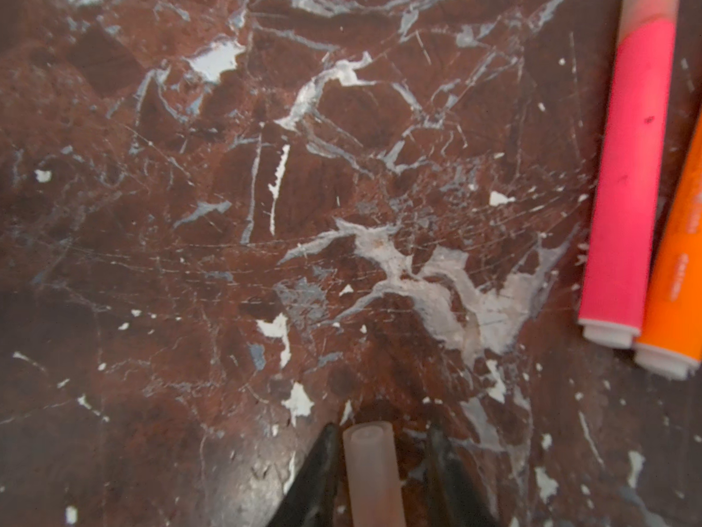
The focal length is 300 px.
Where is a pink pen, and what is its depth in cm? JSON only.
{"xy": [625, 198], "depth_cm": 9.4}
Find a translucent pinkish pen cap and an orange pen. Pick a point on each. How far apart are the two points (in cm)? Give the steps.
Translucent pinkish pen cap: pixel (369, 438), depth ≈ 9.4 cm
Orange pen: pixel (688, 275), depth ≈ 9.0 cm
Gap in the image plane ≈ 10.7 cm
Depth gap = 9.4 − 9.0 = 0.4 cm
Straight-line distance = √(gap in the image plane² + depth gap²) = √(10.7² + 0.4²) = 10.7 cm
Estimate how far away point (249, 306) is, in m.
0.106
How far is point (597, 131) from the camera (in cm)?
10.8
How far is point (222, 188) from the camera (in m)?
0.112
